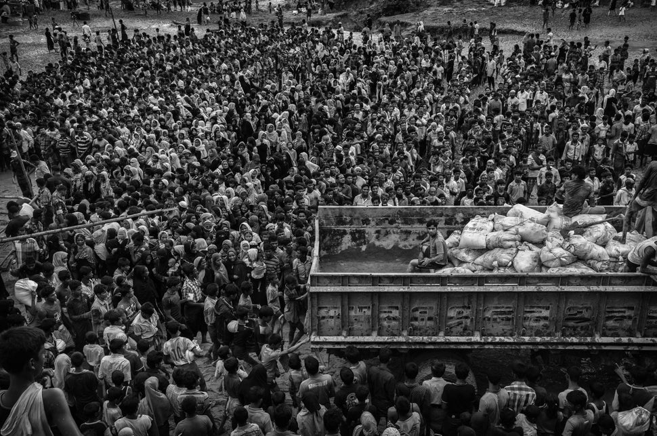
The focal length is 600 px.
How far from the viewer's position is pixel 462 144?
16.9m

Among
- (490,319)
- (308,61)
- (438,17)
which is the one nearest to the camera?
(490,319)

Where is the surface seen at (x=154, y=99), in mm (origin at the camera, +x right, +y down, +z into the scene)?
(-5744, -3904, 19719)

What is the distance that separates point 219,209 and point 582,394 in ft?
24.5

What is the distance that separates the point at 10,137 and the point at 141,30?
2152cm

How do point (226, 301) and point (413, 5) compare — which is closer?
point (226, 301)

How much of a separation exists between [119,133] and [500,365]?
478 inches

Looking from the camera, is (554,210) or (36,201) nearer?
(554,210)

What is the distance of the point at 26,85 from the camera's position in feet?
75.5

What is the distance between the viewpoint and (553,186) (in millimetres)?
12672

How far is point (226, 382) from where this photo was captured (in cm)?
682

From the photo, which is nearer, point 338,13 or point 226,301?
point 226,301

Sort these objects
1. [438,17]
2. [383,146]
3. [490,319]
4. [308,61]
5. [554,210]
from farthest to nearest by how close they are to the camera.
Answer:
[438,17] → [308,61] → [383,146] → [554,210] → [490,319]

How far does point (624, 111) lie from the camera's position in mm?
16984

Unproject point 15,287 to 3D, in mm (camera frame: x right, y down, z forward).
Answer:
(-4529, 1009, 8656)

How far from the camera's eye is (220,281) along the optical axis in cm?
942

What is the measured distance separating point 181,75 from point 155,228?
13.7 m

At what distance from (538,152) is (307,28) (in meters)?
26.2

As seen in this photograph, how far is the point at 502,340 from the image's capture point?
7.51 meters

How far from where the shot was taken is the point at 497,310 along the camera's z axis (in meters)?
7.54

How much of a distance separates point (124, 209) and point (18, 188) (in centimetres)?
729

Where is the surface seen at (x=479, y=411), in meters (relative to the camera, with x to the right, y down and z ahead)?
(1.63, 2.08, 6.44)

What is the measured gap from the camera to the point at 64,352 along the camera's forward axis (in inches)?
327
